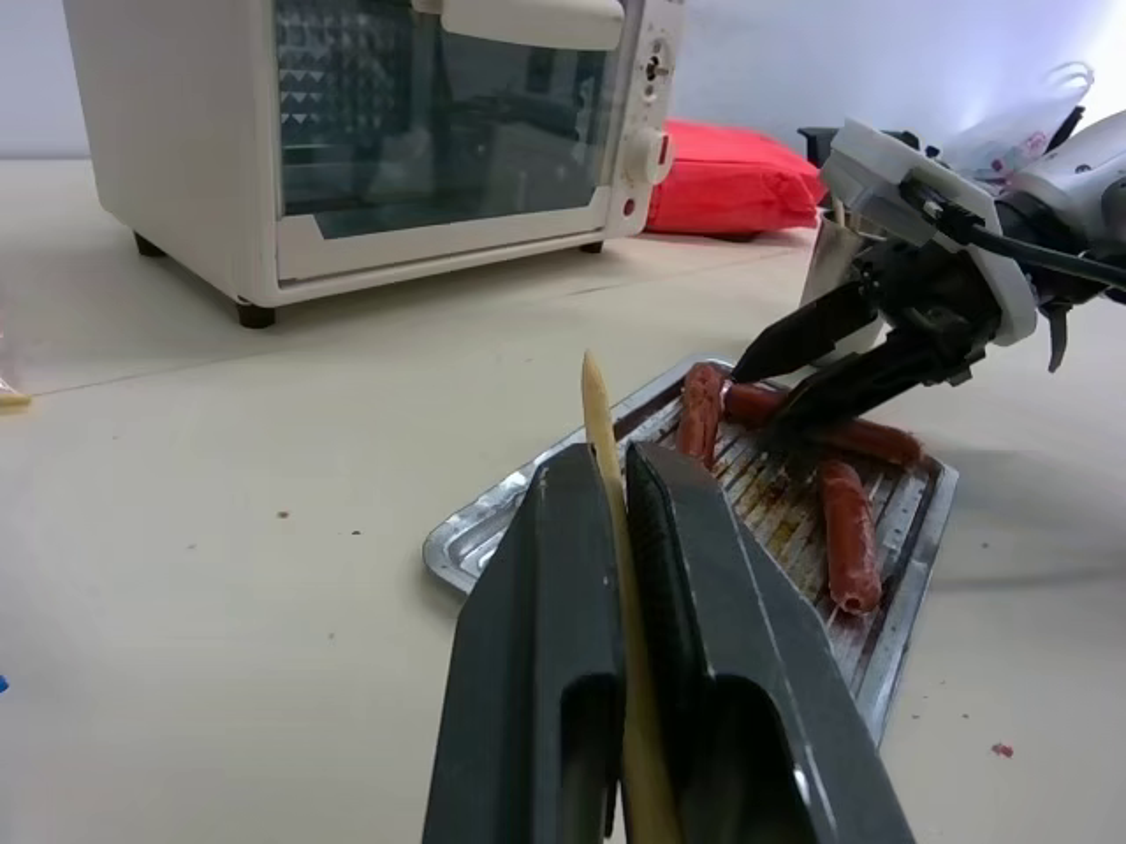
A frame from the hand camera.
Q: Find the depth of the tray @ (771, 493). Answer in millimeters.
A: That's 290 millimeters.
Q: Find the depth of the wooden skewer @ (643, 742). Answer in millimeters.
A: That's 65 millimeters.
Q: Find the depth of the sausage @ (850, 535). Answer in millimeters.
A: That's 251 millimeters.
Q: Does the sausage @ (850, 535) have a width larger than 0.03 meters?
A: no
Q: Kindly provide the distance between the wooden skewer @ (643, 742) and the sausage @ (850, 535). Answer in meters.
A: Around 0.210 meters, point to point.
